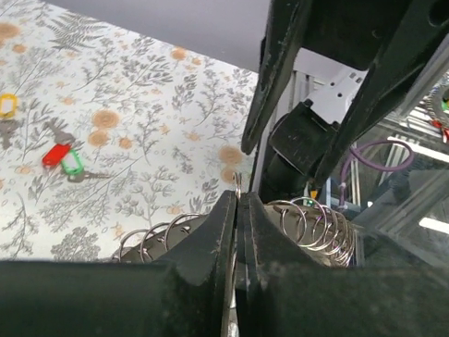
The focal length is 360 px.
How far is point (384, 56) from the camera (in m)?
0.137
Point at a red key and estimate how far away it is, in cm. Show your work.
Location: (60, 150)
Edges: (46, 165), (66, 145)
Size in the image = sqrt((66 - 46)^2 + (165 - 145)^2) = 28 px
Actual size: about 3.9 cm
Distance from the camera = focal length * actual size / size in the image = 360 * 3.9 / 28 = 50.1 cm
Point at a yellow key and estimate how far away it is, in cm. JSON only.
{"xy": [6, 103], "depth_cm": 52.1}
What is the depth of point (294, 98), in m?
0.715
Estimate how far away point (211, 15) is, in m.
0.717
